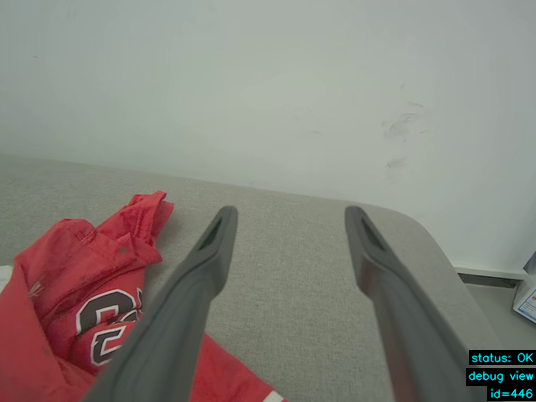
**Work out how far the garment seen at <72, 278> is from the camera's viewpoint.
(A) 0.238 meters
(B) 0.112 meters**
A

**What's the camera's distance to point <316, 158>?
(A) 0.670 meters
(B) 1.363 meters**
A

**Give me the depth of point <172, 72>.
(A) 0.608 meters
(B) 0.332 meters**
A

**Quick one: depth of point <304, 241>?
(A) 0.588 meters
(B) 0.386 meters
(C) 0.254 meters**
B

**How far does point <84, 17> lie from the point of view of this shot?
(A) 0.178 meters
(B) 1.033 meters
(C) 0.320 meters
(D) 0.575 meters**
D

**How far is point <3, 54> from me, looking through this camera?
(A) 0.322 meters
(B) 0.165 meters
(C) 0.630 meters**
C

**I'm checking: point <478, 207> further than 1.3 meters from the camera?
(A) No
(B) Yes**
A

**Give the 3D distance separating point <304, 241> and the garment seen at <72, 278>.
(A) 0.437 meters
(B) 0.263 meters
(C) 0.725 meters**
B

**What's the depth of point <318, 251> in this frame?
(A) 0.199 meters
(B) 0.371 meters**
B

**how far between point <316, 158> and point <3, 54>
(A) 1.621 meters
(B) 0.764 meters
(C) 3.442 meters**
B

